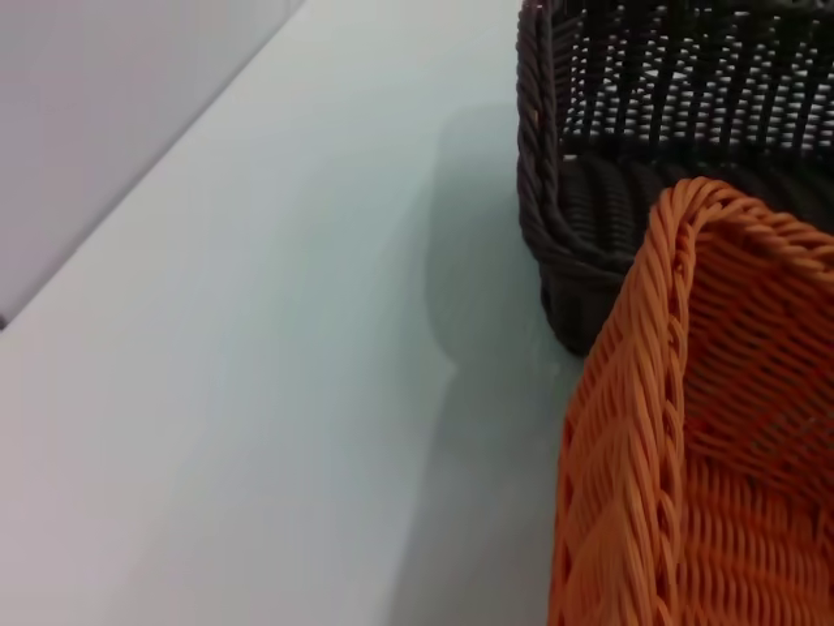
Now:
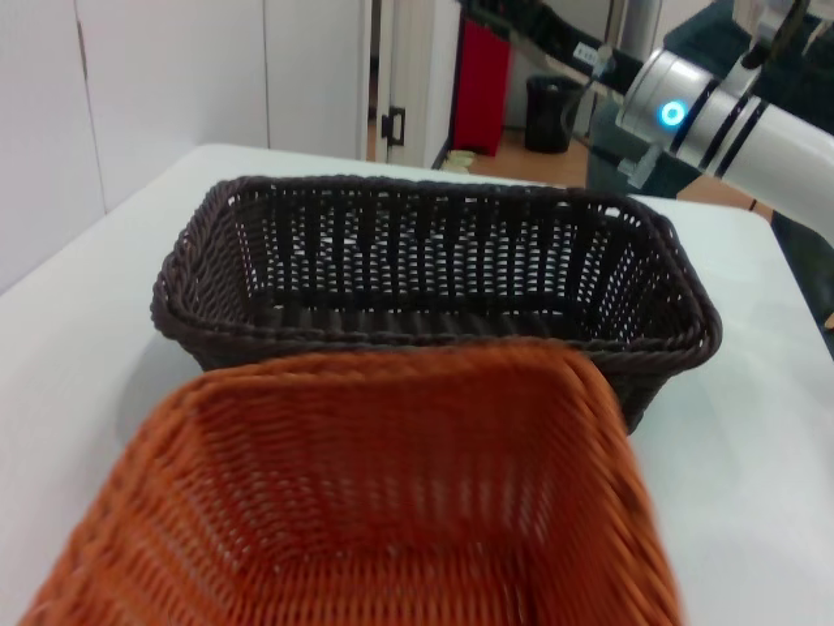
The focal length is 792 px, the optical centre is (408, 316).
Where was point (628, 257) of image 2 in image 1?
out of view
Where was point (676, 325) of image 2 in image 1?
out of view
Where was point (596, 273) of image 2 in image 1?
out of view
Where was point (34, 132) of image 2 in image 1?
out of view
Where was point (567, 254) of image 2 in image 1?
out of view
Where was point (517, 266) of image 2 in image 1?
out of view
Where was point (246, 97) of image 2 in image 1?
out of view
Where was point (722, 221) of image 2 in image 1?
out of view
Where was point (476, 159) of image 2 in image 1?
out of view
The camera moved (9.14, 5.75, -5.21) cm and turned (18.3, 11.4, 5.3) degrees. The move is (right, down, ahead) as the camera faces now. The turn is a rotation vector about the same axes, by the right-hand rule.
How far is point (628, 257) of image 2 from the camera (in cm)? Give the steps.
In image 1: out of view, so can't triangulate
Estimated depth ≈ 50.4 cm
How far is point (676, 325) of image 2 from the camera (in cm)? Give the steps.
In image 1: out of view, so can't triangulate
Estimated depth ≈ 42.2 cm
